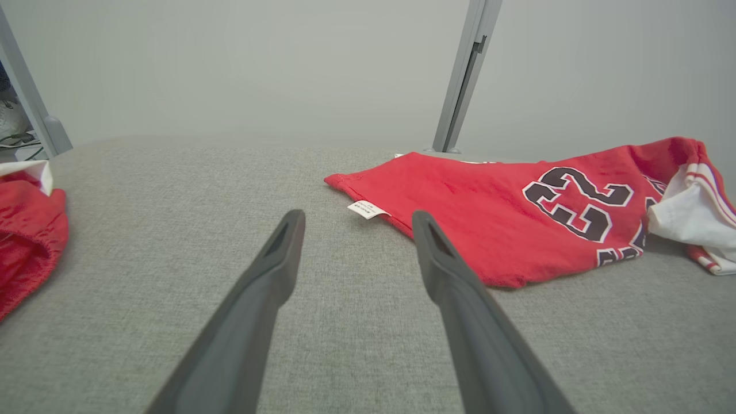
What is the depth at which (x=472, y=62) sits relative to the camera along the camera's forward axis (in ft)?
2.040

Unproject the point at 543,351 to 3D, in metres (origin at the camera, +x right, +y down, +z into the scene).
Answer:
(0.109, 0.094, 0.169)

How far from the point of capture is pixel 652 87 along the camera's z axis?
0.644m

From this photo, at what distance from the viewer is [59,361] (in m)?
0.140

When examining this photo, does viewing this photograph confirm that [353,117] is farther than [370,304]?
Yes

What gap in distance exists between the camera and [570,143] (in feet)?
2.383

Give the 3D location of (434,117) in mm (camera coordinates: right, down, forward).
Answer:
(163, -197, 677)

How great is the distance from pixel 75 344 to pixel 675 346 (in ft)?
1.233

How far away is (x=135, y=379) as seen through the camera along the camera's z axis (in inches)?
5.44

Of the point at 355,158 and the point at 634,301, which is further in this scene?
the point at 355,158

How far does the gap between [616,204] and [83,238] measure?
456mm

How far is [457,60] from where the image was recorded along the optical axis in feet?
1.999

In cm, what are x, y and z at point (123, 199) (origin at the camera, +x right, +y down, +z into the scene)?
(-22.4, 0.1, 25.2)

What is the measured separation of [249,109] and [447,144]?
1.627ft

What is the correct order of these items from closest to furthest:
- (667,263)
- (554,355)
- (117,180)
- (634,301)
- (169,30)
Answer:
(554,355) < (634,301) < (667,263) < (117,180) < (169,30)

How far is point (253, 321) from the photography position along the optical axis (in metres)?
0.067

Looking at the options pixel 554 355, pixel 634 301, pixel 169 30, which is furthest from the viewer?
pixel 169 30

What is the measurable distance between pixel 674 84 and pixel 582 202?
0.712 metres

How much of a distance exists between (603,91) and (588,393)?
2.502 feet

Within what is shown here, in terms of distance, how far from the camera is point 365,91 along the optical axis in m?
0.639

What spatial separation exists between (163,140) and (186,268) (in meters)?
0.272

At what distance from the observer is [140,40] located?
1.885ft

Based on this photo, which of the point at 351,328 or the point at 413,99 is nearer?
the point at 351,328
